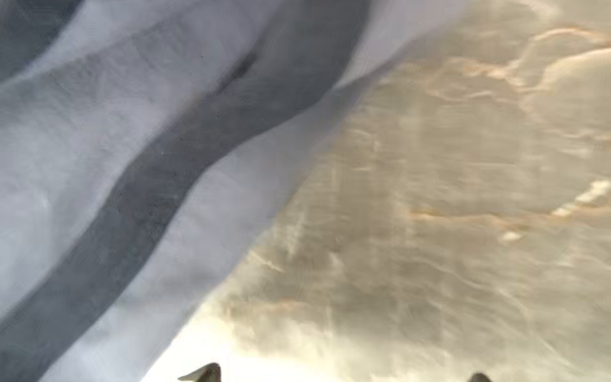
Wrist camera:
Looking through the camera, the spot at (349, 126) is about 10.2 cm away.
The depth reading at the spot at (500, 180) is 10.2 cm.
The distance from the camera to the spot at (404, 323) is 10.9 cm.
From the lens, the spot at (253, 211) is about 10.5 cm away.
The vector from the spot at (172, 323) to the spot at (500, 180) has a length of 9.5 cm.
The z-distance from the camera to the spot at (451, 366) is 11.0 cm.
